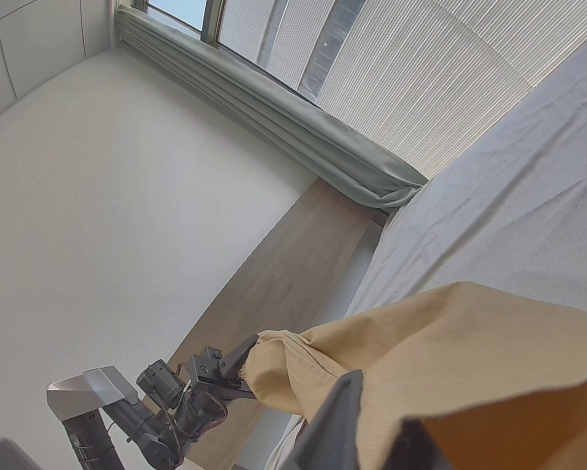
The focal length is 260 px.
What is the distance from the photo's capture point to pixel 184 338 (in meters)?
0.99

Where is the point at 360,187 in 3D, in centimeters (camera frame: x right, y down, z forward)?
(35.0, -25.6, 134.9)

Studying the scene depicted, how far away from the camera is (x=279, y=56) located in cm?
134.3

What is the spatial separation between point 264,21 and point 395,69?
2.633 feet

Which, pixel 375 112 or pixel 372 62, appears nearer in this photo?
pixel 372 62

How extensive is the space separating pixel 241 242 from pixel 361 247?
61.2 cm

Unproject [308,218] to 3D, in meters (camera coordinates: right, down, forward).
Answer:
(0.073, -0.084, 1.356)

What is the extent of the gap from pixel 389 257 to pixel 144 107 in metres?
1.72

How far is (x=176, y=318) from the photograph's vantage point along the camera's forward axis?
1.03 meters

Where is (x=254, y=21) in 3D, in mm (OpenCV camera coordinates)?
(-291, -1203, 1281)

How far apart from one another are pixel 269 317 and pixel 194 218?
587 millimetres

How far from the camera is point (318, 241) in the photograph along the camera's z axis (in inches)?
51.29

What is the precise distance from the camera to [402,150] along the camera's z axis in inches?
50.41

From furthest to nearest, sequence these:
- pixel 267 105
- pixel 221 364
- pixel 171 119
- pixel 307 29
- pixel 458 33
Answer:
pixel 171 119
pixel 267 105
pixel 307 29
pixel 458 33
pixel 221 364

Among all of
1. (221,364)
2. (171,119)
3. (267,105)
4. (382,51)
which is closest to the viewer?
(221,364)

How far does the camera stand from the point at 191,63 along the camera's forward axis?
145.0 cm

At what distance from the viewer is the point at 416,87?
1.03 metres

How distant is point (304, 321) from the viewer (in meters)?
1.09

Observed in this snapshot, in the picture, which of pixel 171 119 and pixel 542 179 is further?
pixel 171 119

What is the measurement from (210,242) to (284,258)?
34.9cm

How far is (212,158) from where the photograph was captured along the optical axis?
4.800 ft

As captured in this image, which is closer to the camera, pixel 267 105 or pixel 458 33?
pixel 458 33

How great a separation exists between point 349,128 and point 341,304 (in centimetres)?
89.6
